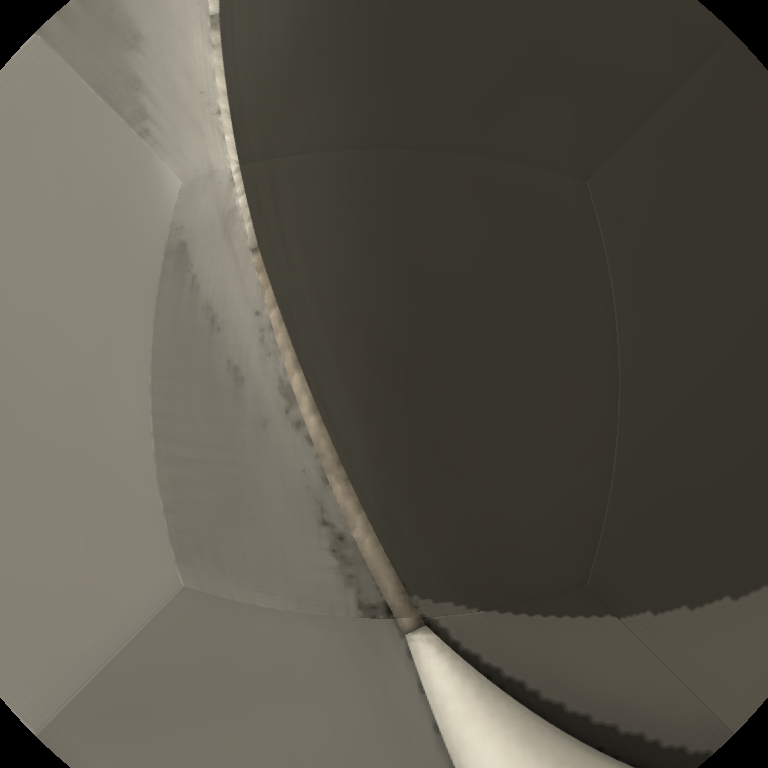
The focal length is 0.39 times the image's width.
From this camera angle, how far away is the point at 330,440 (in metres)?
1.296

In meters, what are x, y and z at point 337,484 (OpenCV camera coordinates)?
(-0.190, 0.410, 1.164)

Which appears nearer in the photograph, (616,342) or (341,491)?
(616,342)

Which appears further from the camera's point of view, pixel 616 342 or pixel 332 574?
pixel 332 574

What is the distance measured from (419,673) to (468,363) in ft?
1.949

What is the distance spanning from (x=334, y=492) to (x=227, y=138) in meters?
2.954

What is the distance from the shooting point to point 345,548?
16.13 inches

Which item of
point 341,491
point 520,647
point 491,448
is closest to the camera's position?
point 491,448

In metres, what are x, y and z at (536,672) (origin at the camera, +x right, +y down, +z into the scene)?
(0.089, 0.168, 0.099)

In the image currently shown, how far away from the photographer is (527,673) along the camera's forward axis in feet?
0.364

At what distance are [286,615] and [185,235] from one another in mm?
168

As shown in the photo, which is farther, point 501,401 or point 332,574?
point 332,574

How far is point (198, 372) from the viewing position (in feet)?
0.302

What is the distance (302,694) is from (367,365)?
0.178 m

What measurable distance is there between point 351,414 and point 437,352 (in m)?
0.266

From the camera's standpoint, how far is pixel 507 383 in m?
0.071

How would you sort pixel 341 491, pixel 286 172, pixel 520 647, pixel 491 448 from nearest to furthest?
1. pixel 491 448
2. pixel 520 647
3. pixel 286 172
4. pixel 341 491

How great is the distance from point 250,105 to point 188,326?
0.535 metres

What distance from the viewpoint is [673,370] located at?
29 millimetres

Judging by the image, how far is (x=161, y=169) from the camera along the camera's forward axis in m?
0.081

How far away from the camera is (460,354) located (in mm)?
87

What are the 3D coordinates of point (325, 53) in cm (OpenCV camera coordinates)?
(-2.6, -14.5, 7.1)

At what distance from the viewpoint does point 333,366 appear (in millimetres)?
350
